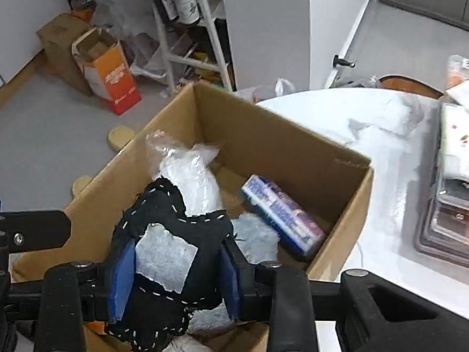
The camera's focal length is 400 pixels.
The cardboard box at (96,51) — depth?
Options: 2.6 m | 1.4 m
1.4 m
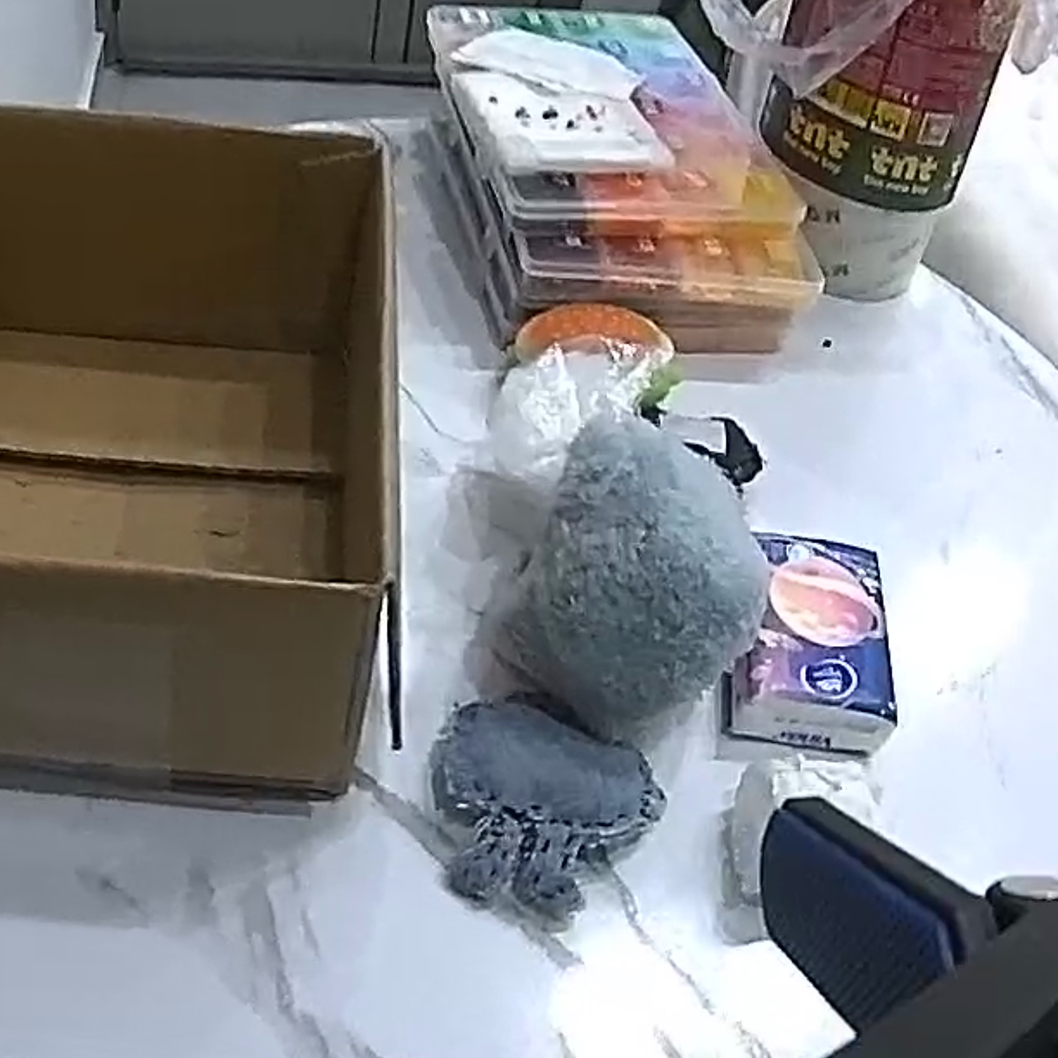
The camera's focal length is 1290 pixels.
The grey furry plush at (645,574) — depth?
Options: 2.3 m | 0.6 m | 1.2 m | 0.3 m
0.3 m
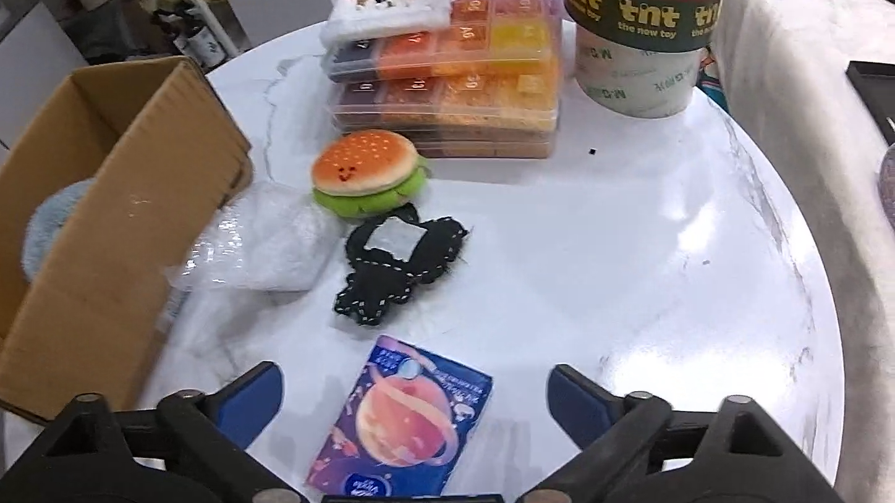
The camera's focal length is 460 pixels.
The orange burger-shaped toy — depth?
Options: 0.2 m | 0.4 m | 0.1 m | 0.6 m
0.2 m
